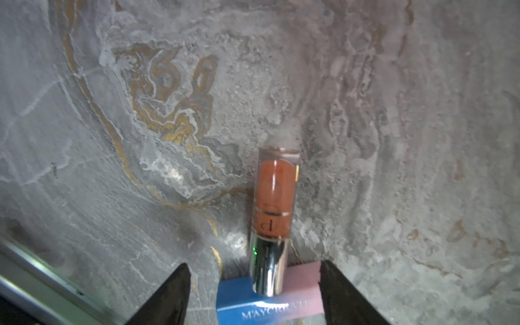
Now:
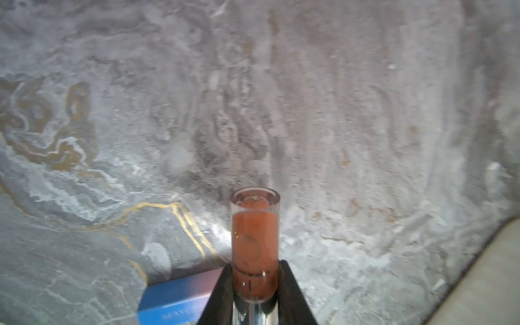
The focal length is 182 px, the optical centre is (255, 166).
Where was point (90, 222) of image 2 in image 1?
[185, 199]
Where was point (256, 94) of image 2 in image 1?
[376, 86]
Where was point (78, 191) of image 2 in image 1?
[183, 165]
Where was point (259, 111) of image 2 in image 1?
[376, 105]
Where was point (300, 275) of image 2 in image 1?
[381, 301]
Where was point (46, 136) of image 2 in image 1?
[168, 105]
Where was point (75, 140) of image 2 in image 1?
[193, 112]
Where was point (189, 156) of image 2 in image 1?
[294, 144]
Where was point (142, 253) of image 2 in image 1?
[225, 241]
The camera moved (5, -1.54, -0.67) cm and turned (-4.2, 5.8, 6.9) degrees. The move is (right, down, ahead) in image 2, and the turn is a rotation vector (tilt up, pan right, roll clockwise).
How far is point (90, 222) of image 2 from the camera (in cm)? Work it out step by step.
Same point in image 1: (185, 199)
Lens distortion: small
With the camera's turn undone = (185, 199) rotated by (4.2, -5.8, -6.9) degrees = (168, 196)
Parallax in x = 168 - 90 = 78 px
Pixels from centre = 168 - 255 = -87 px
Depth = (focal length × move right - pixels from centre × move ahead) / parallax = (182 × 5 - (-87) × (-0.67)) / 78 = (910 - 58.29) / 78 = 851.71 / 78 = 10.9 cm
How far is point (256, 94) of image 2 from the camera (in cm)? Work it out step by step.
Same point in image 1: (376, 86)
Lens distortion: small
With the camera's turn undone = (376, 86) rotated by (4.2, -5.8, -6.9) degrees = (344, 62)
Parallax in x = 344 - 256 = 88 px
Pixels from centre = 344 - 255 = 89 px
Depth = (focal length × move right - pixels from centre × move ahead) / parallax = (182 × 5 - 89 × (-0.67)) / 88 = (910 - (-59.63)) / 88 = 969.63 / 88 = 11.0 cm
